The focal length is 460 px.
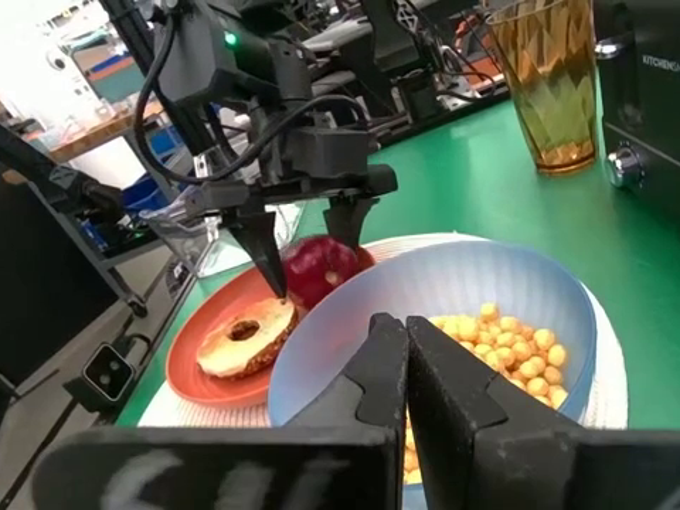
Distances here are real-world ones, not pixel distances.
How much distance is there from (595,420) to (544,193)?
283 mm

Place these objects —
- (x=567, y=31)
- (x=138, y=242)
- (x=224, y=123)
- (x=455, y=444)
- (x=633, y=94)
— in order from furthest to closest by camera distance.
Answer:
(x=138, y=242) > (x=224, y=123) > (x=567, y=31) > (x=633, y=94) > (x=455, y=444)

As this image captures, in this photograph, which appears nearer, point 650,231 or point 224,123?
point 650,231

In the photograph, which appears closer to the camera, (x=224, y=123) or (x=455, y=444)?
(x=455, y=444)

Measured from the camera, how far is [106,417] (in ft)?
1.41

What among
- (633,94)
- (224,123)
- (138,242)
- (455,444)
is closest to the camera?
(455,444)

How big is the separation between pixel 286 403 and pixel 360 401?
0.648 ft

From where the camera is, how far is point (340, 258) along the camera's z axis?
38.5 cm

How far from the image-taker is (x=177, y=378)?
389 mm

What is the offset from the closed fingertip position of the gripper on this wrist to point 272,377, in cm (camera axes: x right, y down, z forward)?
(-5.4, 5.0, 15.3)

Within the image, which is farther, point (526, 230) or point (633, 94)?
point (526, 230)

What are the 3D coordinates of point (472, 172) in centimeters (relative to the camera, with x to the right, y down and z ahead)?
(16.3, -10.2, 56.2)

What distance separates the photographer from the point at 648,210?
361 millimetres

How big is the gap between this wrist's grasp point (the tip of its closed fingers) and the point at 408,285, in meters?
0.21

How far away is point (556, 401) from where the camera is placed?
8.81 inches

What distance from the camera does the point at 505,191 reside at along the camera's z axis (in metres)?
0.49

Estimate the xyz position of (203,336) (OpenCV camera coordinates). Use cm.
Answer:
(-12.8, 7.7, 44.2)

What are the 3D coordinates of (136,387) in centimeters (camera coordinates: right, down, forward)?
(-19.8, 13.0, 46.1)

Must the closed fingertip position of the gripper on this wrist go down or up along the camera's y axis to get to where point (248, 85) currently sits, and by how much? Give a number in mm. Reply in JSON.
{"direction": "up", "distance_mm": 140}

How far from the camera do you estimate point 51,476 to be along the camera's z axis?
0.04 meters

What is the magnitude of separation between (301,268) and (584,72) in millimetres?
313

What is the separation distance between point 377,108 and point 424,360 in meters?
1.26

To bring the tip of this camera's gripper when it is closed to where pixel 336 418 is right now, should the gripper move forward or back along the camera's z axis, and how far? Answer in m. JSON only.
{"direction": "back", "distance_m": 0.047}

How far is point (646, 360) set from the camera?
25.6 cm

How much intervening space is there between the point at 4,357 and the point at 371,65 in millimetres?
2372

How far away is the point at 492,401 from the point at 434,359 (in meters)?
0.02

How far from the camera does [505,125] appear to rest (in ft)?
2.12
